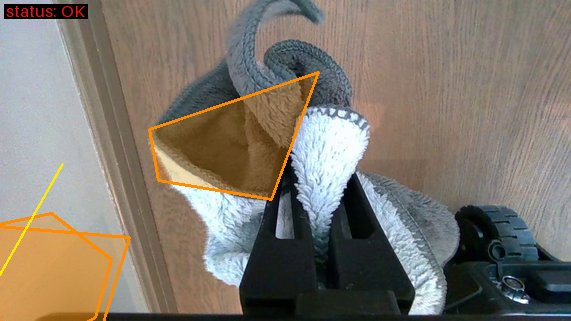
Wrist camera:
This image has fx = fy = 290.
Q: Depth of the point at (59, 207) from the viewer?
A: 417 millimetres
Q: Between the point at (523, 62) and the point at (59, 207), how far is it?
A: 722 millimetres
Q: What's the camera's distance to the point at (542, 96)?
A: 454 millimetres
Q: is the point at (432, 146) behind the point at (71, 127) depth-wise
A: yes
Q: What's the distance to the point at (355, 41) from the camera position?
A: 428 millimetres
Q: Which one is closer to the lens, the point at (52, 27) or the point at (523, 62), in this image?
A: the point at (52, 27)
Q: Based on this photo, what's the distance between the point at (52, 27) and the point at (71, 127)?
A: 132 millimetres
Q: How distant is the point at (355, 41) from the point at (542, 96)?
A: 312 millimetres
